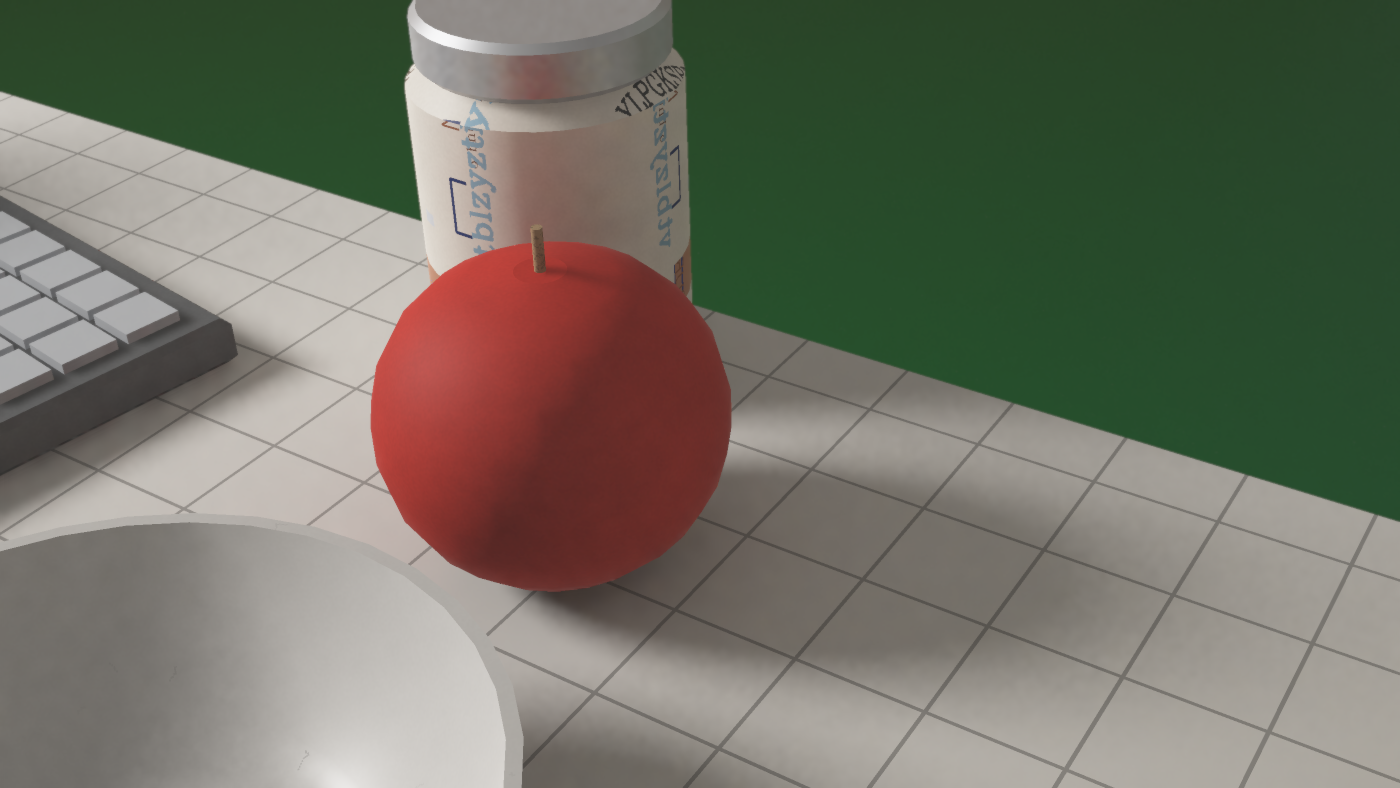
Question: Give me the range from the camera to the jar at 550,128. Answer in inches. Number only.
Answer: 15.6

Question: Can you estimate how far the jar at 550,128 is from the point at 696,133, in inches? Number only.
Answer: 95.9

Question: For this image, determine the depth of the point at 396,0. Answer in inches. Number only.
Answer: 132.1

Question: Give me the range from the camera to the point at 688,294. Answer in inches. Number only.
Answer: 17.8

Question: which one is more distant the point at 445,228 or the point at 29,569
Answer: point at 445,228

